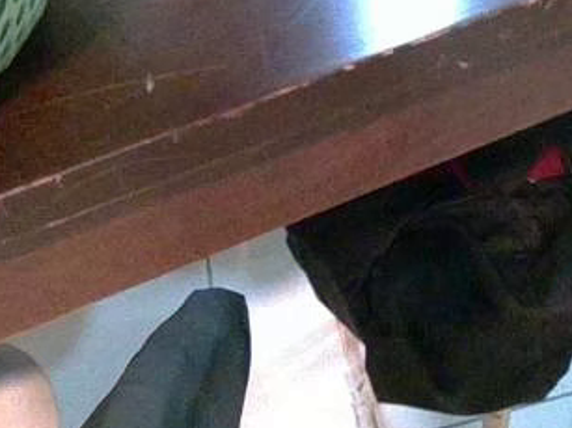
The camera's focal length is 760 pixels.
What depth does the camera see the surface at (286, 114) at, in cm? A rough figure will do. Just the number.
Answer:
24
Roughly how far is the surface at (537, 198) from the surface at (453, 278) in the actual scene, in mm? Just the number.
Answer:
88
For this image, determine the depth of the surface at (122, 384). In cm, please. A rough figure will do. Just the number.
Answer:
8
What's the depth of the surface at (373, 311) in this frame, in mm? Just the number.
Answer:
578
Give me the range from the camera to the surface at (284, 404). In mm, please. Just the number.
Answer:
963
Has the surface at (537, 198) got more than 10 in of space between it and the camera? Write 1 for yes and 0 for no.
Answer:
1
